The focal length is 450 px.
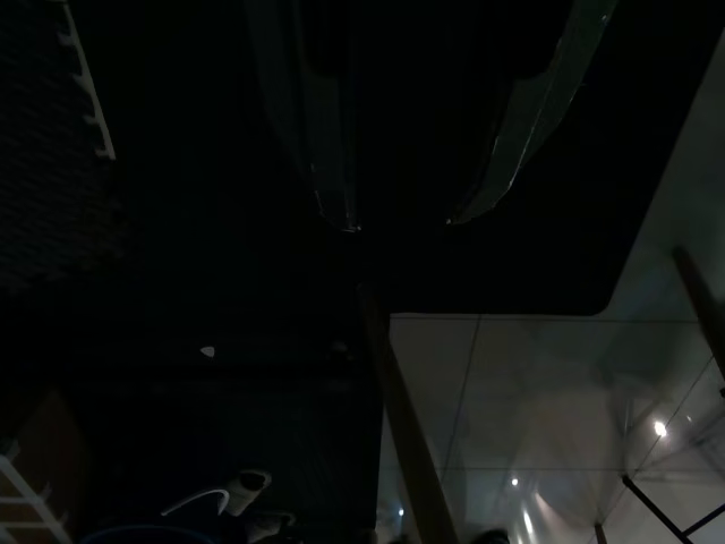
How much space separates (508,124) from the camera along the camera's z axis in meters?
0.074

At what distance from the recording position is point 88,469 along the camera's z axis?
99.8cm

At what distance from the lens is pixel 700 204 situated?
0.861m

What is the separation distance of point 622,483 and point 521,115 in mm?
1674

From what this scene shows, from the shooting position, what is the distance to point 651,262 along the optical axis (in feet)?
3.055

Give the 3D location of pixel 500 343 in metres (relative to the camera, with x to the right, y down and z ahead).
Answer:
(0.323, 0.152, 1.060)

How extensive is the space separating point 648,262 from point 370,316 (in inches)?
23.10

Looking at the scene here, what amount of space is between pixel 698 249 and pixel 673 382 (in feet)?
1.333

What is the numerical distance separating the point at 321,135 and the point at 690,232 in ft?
3.460

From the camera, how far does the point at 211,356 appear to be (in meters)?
1.062

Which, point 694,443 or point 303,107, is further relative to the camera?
point 694,443

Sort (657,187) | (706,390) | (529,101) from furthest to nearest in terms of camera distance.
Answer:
1. (706,390)
2. (657,187)
3. (529,101)

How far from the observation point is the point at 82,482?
3.201 ft

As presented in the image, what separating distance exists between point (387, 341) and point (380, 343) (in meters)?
0.017

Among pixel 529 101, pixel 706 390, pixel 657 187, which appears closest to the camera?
pixel 529 101

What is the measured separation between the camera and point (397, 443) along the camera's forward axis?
65.2cm

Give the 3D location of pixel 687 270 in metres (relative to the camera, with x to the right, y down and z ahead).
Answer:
(0.667, -0.018, 0.921)

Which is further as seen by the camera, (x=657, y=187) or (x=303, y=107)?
(x=657, y=187)

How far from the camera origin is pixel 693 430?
1.244 m

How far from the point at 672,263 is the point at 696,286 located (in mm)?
64

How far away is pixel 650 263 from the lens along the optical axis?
0.933 m

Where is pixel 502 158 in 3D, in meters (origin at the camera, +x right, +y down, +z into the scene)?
(0.025, -0.022, 0.081)
